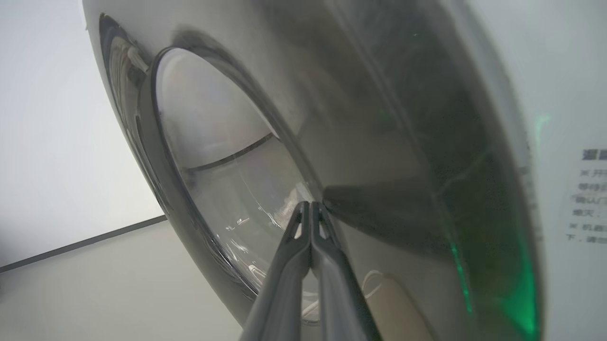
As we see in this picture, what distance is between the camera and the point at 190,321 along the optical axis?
650 mm

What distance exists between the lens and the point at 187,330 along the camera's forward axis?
2.110 feet
